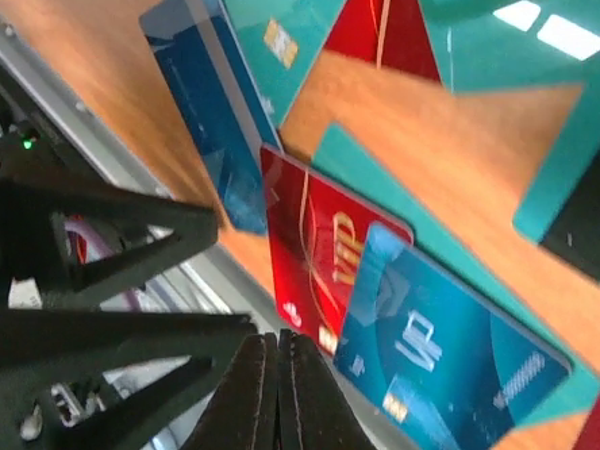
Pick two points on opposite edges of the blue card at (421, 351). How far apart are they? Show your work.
Real size ~ 5.4 cm
Opposite edges: (351, 299), (517, 422)
Apparent size = sqrt((517 - 351)**2 + (422 - 299)**2) = 207 px
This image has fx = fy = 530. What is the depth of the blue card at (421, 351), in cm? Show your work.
Depth = focal length * real size / apparent size = 530 * 5.4 / 207 = 13.8 cm
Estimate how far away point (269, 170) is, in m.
0.17
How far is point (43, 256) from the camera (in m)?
0.20
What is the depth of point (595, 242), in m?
0.09
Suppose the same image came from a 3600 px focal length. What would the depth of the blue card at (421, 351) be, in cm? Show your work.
Depth = focal length * real size / apparent size = 3600 * 5.4 / 207 = 93.9 cm
